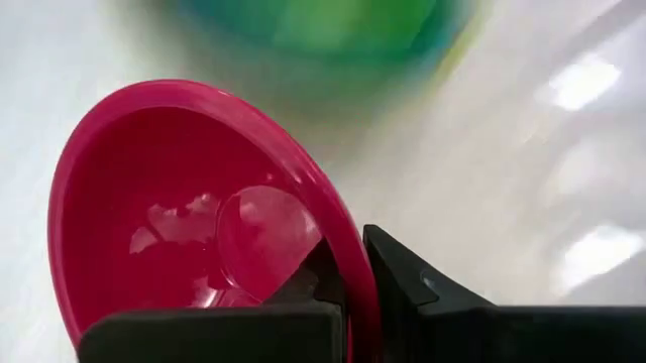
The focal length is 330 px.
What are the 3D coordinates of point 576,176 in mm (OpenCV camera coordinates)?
(205, -6, 264)

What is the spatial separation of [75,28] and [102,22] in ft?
0.058

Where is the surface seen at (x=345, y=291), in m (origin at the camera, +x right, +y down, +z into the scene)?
(0.004, 0.022, 0.068)

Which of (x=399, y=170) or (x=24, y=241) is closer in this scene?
(x=24, y=241)

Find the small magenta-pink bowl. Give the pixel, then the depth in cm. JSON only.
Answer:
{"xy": [192, 221], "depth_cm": 14.7}

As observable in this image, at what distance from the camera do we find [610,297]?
0.250m

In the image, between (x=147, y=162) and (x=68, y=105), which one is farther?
(x=68, y=105)

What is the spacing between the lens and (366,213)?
240 mm

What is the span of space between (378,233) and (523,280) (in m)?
0.219

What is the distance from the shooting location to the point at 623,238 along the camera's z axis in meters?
0.258

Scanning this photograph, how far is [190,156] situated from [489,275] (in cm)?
23.1

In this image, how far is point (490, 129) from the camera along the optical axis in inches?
10.58

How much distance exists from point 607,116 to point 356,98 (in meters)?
0.216

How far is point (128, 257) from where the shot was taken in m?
0.141

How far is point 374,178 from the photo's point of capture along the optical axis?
0.826 feet

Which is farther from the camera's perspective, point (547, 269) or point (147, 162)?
point (547, 269)

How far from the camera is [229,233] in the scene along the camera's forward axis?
147 millimetres

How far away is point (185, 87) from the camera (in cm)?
9.0
